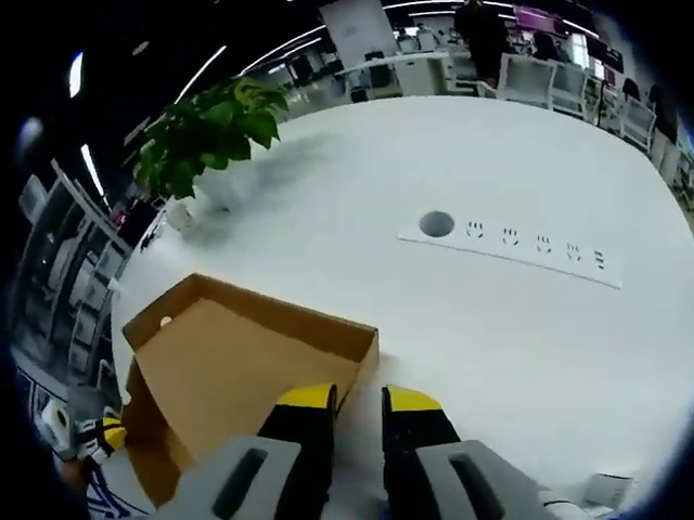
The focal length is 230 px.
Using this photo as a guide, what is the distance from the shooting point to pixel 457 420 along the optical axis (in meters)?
0.143

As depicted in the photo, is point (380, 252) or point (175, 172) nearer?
point (380, 252)

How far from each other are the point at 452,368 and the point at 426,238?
0.141m

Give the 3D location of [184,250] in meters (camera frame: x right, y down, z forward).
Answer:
(-0.440, -0.069, 0.462)

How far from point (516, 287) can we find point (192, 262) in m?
0.563

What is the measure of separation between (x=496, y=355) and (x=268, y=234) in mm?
349

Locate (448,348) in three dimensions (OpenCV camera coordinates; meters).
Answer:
(0.077, 0.060, 0.177)

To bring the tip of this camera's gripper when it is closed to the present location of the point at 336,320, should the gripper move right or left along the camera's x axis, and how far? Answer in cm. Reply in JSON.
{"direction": "left", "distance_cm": 2.7}

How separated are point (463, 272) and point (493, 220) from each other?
0.276 ft

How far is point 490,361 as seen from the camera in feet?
0.519

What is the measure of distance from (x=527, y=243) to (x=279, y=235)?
0.336 metres

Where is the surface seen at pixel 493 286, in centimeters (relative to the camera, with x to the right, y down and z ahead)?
(12.9, 0.8, 19.0)

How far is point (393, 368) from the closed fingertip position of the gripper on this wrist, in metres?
0.064

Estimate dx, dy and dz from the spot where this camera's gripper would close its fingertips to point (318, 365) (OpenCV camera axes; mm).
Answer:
(-45, 20, 57)

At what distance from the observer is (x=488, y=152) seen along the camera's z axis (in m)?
0.298

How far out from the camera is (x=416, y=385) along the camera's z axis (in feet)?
0.558

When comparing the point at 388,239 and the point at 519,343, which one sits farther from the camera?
the point at 388,239

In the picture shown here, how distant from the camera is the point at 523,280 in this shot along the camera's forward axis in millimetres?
182

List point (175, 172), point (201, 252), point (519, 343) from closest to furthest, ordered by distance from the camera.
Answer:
point (519, 343)
point (175, 172)
point (201, 252)

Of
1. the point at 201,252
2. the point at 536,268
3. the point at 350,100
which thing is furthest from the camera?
the point at 350,100

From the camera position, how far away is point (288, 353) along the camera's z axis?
19.8 centimetres

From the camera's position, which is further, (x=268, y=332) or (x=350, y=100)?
(x=350, y=100)

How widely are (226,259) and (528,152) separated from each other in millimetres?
570

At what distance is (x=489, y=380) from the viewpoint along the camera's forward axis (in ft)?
0.493

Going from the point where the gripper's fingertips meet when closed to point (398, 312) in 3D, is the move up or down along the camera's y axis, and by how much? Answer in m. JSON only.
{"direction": "up", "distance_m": 0.023}

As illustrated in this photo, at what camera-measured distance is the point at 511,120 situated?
1.129 ft

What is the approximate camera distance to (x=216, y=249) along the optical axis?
0.391m
